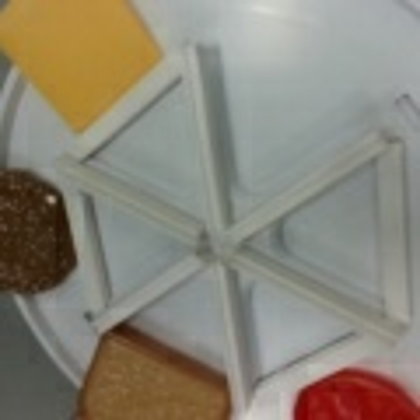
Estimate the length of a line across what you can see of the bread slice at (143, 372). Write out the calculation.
Physical size: about 7.0 cm
Endpoints: (89, 372), (215, 372)
Apparent size = 215 - 89 = 126 px
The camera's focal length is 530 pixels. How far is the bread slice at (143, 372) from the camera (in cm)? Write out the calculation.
Distance = focal length * physical size / apparent size = 530 * 7.0 / 126 = 29.4 cm
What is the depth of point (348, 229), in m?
0.25
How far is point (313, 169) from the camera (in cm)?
23.9
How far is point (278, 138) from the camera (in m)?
0.24
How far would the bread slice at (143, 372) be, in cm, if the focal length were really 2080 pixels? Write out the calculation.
Distance = focal length * physical size / apparent size = 2080 * 7.0 / 126 = 115.6 cm
